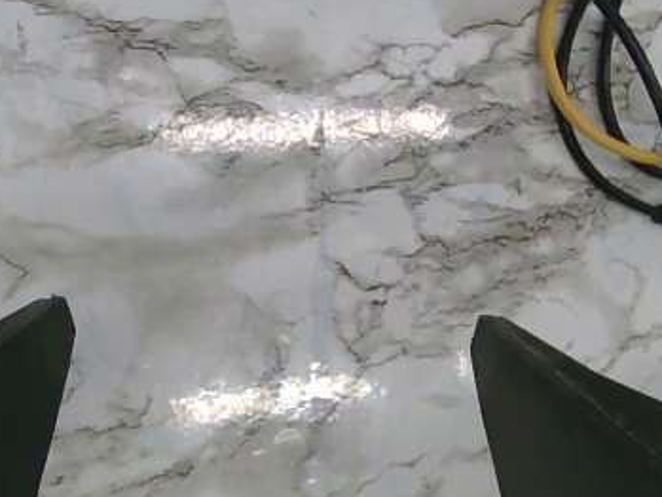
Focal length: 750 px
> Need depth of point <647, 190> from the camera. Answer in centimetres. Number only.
36.5
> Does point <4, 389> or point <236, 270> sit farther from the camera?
point <236, 270>
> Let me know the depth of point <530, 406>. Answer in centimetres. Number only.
11.2
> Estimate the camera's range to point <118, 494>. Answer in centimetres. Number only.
26.8
